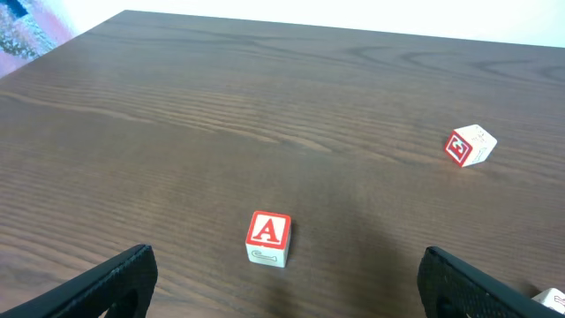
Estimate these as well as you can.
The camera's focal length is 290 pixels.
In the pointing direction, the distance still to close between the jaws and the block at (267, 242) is 9.3 cm.
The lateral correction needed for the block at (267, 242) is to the left.
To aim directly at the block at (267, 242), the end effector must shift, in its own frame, down.
